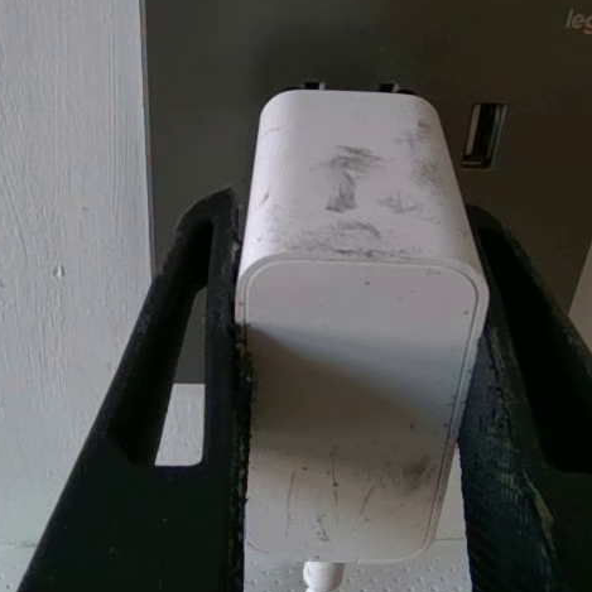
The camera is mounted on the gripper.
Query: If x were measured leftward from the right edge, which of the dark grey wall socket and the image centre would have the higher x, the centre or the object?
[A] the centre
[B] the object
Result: [A]
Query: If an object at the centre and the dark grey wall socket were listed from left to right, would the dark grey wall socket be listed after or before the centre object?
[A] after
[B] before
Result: [A]
